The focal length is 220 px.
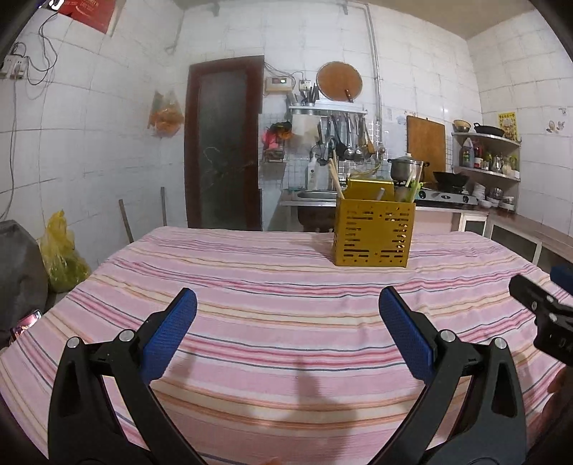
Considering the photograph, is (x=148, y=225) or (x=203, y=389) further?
(x=148, y=225)

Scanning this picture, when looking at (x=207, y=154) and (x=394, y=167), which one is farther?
(x=207, y=154)

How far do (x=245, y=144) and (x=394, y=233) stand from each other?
1497mm

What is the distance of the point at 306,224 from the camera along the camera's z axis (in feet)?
4.229

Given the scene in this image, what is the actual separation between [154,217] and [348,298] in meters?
1.785

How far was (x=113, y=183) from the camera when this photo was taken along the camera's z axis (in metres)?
1.076

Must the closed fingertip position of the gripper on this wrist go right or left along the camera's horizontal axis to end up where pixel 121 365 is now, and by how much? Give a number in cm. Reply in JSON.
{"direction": "left", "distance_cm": 5.2}

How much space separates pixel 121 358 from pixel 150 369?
0.50 inches

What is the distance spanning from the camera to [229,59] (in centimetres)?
140.7

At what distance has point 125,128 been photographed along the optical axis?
1105 millimetres

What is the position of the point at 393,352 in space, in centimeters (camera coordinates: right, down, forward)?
(11.5, 13.4, 19.0)

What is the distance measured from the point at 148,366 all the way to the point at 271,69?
1.899m

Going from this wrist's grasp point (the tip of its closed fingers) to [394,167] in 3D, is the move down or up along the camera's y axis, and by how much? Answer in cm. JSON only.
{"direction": "up", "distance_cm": 44.0}

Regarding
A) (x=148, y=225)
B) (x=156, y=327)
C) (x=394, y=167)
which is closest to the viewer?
(x=156, y=327)

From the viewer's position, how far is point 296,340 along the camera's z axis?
0.727ft

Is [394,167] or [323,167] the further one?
[323,167]

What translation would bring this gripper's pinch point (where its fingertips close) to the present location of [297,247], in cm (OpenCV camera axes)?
(2.5, 0.9, 36.2)

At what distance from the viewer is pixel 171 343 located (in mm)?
74

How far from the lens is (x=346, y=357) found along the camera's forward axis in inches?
7.60

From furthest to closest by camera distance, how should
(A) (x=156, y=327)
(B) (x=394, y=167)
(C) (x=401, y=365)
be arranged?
(B) (x=394, y=167) → (C) (x=401, y=365) → (A) (x=156, y=327)

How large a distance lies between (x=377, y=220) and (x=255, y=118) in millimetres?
1495

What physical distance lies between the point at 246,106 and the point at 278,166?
0.558m

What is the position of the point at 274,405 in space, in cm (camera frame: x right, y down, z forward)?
(-1.0, 14.8, 14.0)

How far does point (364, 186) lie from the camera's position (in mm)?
443

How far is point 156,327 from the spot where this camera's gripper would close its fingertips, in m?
0.080

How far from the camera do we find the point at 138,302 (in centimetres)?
25.4

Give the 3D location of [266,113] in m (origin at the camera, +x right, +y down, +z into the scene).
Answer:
(-0.153, -0.875, 1.537)
